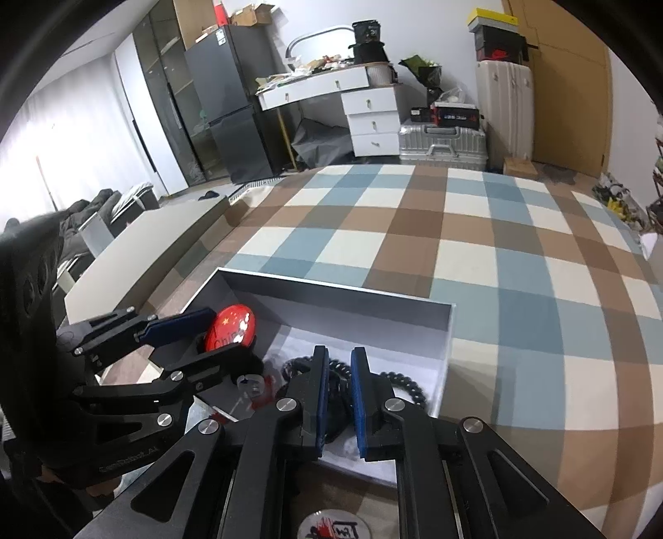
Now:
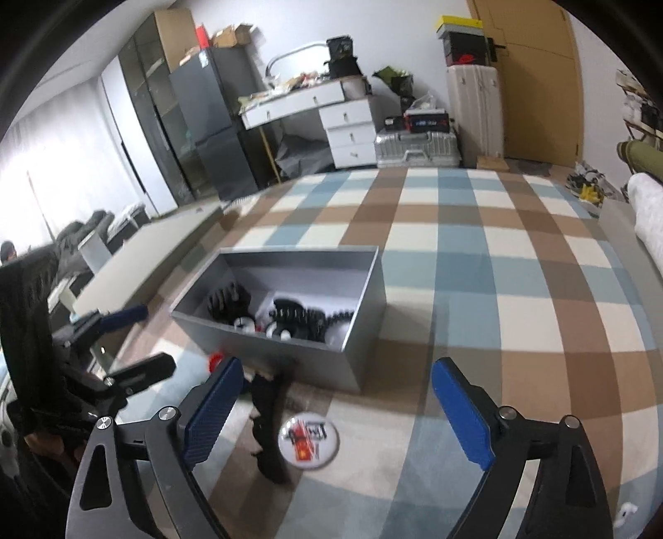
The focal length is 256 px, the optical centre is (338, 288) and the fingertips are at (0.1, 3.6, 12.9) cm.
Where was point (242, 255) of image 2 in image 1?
[249, 277]
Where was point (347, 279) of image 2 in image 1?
[406, 333]
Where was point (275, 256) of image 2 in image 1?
[299, 288]
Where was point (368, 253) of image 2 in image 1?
[440, 306]
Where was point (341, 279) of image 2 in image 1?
[397, 332]
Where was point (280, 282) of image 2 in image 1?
[302, 319]
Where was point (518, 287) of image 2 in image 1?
[585, 345]
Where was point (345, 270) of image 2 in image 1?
[403, 322]
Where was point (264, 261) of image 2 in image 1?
[282, 291]
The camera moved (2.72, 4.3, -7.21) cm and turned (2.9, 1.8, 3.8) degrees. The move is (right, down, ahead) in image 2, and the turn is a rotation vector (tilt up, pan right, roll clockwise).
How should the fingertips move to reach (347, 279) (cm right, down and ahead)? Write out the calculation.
Same point in image 1: (406, 333)
Lens distortion: small
Without the rotation = (406, 333) rotated by (-2.9, -1.8, -3.8) degrees = (401, 342)
Disparity in y = 342 - 279 = 63 px
Pixels from centre = 342 - 288 = 54 px
Depth = (focal length * move down - pixels from centre * move ahead) / disparity = (256 * 4.3 - 54 * (-7.21)) / 63 = (1100.8 - (-389.34)) / 63 = 1490.14 / 63 = 23.7 cm
Right of the camera = (x - centre x) * depth / focal length = (347 - 338) * 23.7 / 256 = 0.8 cm
Down from the camera = (y - centre y) * depth / focal length = (279 - 288) * 23.7 / 256 = -0.8 cm
Offset = (right, down, depth) - fingertips = (0.8, -0.8, 23.7) - (0.1, 3.6, 12.9) = (0.7, -4.4, 10.8) cm
Between the fingers? no
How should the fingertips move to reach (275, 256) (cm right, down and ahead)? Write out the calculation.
Same point in image 1: (299, 288)
Lens distortion: small
Without the rotation = (299, 288) rotated by (-2.9, -1.8, -3.8) degrees = (291, 304)
Disparity in y = 304 - 256 = 48 px
Pixels from centre = 304 - 288 = 16 px
Depth = (focal length * move down - pixels from centre * move ahead) / disparity = (256 * 4.3 - 16 * (-7.21)) / 48 = (1100.8 - (-115.36)) / 48 = 1216.16 / 48 = 25.3 cm
Right of the camera ~ -6.4 cm
Down from the camera ~ -3.2 cm
Offset = (right, down, depth) - fingertips = (-6.4, -3.2, 25.3) - (0.1, 3.6, 12.9) = (-6.5, -6.8, 12.4) cm
Between the fingers? no
